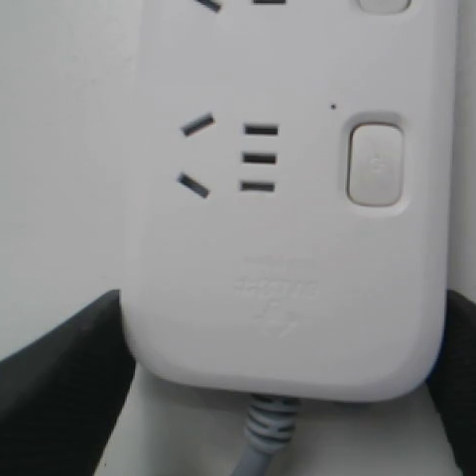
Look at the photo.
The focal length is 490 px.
How far would the fingers have to move in a straight line to touch the strip at <281, 248> in cm? Use a full sentence. Answer: Distance from the claw tips to the strip at <281, 248> is estimated at 3.0 centimeters.
